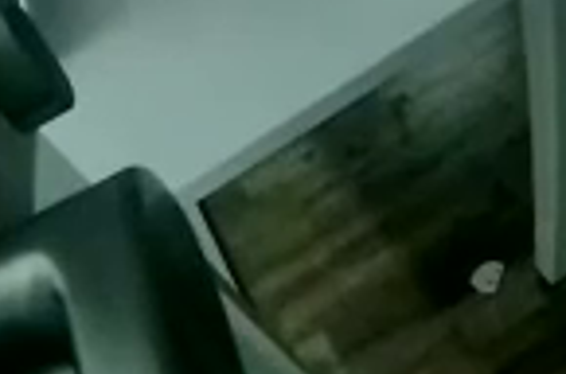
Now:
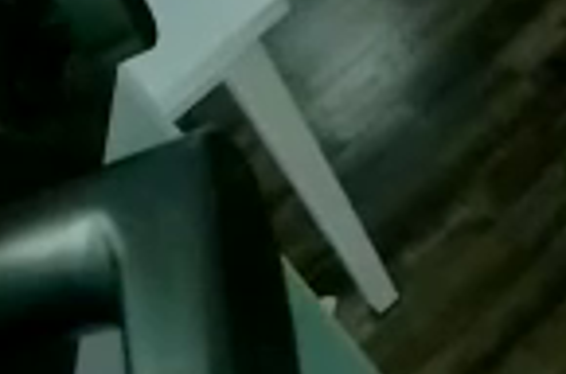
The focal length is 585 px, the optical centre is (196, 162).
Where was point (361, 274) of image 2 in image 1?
[545, 239]
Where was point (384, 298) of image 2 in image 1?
[560, 269]
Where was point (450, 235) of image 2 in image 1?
out of view
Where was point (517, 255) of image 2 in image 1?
out of view
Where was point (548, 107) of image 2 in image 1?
out of view
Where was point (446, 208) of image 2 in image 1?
out of view
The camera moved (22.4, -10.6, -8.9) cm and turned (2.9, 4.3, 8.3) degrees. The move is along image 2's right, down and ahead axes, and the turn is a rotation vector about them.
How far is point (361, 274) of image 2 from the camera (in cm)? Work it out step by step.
In image 1: (545, 239)
Lens distortion: too large to triangulate
Depth ≈ 94.6 cm
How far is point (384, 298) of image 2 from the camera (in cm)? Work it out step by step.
In image 1: (560, 269)
Lens distortion: too large to triangulate
Depth ≈ 100.8 cm
